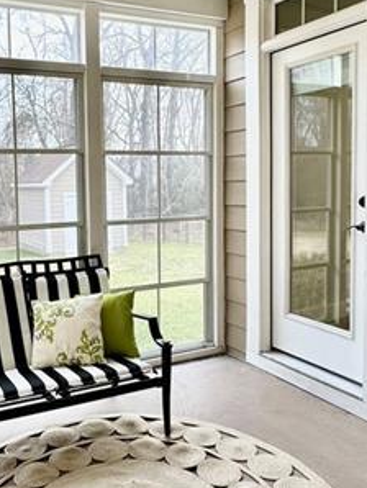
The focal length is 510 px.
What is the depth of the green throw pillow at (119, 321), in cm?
294.7
